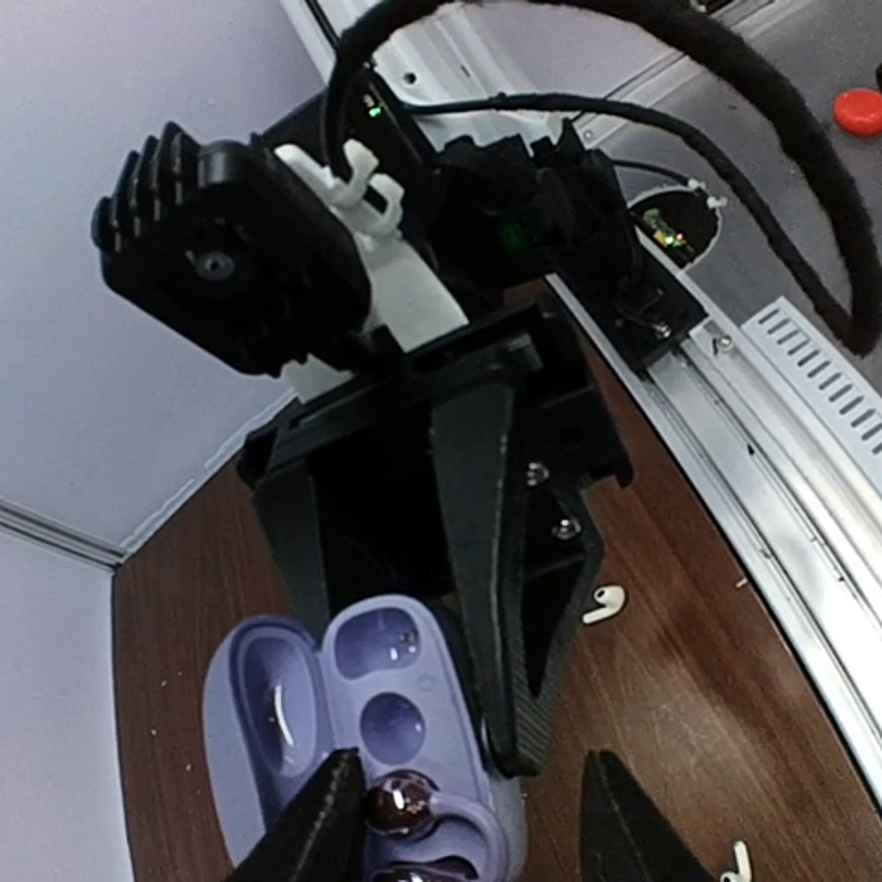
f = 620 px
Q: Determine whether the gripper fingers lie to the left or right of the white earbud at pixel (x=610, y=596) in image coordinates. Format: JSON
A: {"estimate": "left"}
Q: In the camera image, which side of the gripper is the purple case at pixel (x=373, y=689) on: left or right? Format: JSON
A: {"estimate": "left"}
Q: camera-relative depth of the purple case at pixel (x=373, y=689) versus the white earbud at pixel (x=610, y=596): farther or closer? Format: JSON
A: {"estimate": "closer"}
